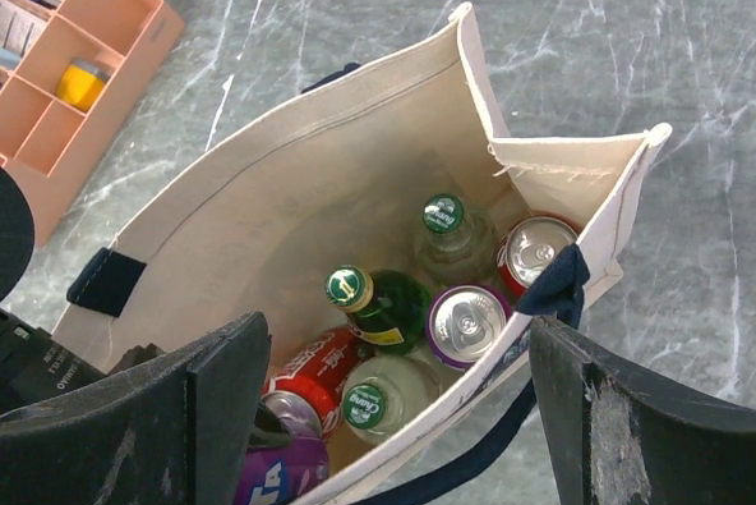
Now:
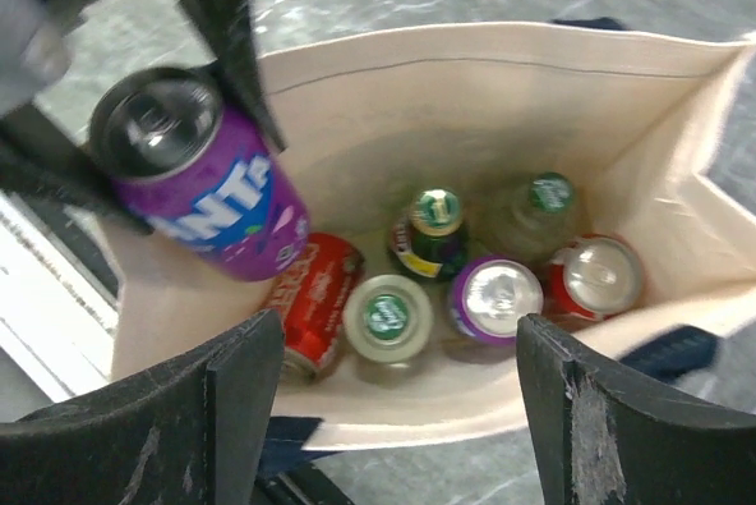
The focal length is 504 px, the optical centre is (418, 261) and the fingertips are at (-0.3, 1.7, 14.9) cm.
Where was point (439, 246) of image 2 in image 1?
[386, 311]
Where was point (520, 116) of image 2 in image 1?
[366, 168]
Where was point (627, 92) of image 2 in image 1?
[417, 105]
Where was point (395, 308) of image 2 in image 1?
[365, 395]
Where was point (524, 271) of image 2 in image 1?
[473, 290]
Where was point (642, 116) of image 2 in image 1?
[461, 111]
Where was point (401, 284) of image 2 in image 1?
[372, 366]
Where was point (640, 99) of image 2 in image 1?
[435, 103]
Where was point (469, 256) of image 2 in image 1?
[429, 301]
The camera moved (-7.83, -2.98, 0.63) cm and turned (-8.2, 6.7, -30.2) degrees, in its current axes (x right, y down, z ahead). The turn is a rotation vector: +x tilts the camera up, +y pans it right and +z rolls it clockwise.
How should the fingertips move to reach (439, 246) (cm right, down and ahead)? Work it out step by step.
Match in image 1: (386, 311)
Lens distortion: small
Without the rotation = (386, 311) rotated by (8.2, -6.7, 30.2) degrees = (326, 204)
Disparity in x = 326 − 439 = -113 px
Pixels from centre = 326 − 418 = -92 px
Depth = (focal length × move right − pixels from centre × move ahead) ÷ disparity = (504 × (-7.83) − (-92) × 0.63) ÷ (-113) = (-3946.32 − (-57.96)) ÷ (-113) = -3888.36 ÷ (-113) = 34.4 cm
Right of the camera = (x − centre x) × depth ÷ focal length = (439 − 418) × 34.4 ÷ 504 = 1.4 cm
Down from the camera = (y − centre y) × depth ÷ focal length = (246 − 261) × 34.4 ÷ 504 = -1.0 cm
From the fingertips = (right, down, depth) − fingertips = (1.4, -1.0, 34.4) − (-0.3, 1.7, 14.9) = (1.7, -2.7, 19.5) cm
If I closed now, would that point be between the fingertips? no
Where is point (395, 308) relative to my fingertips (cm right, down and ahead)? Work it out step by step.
Match in image 1: (365, 395)
Lens distortion: small
Without the rotation = (365, 395) rotated by (8.2, -6.7, 30.2) degrees = (266, 266)
Disparity in x = 266 − 395 = -129 px
Pixels from centre = 266 − 418 = -152 px
Depth = (focal length × move right − pixels from centre × move ahead) ÷ disparity = (504 × (-7.83) − (-152) × 0.63) ÷ (-129) = (-3946.32 − (-95.76)) ÷ (-129) = -3850.56 ÷ (-129) = 29.8 cm
Right of the camera = (x − centre x) × depth ÷ focal length = (395 − 418) × 29.8 ÷ 504 = -1.4 cm
Down from the camera = (y − centre y) × depth ÷ focal length = (308 − 261) × 29.8 ÷ 504 = 2.8 cm
From the fingertips = (right, down, depth) − fingertips = (-1.4, 2.8, 29.8) − (-0.3, 1.7, 14.9) = (-1.1, 1.1, 14.9) cm
If I closed now, would that point be between the fingertips? no
